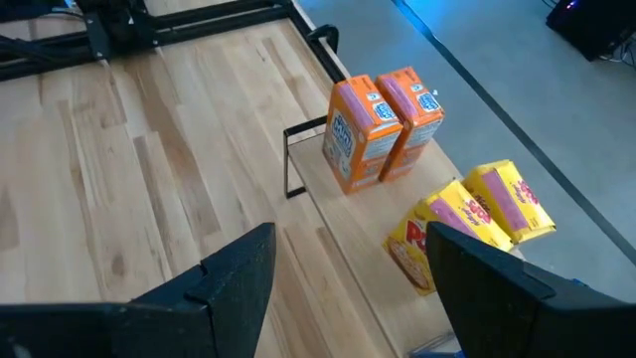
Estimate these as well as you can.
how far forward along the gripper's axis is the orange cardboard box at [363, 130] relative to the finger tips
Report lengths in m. 0.201 m
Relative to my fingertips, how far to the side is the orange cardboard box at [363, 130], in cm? Right 2.5 cm
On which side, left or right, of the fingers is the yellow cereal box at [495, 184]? Right
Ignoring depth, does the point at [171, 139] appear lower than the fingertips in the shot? No
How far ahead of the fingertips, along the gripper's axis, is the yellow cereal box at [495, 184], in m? 0.166 m
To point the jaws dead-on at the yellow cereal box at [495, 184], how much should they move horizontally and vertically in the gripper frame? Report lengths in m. Right 0.139 m, down 0.047 m
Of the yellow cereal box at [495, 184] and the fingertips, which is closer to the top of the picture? The yellow cereal box at [495, 184]
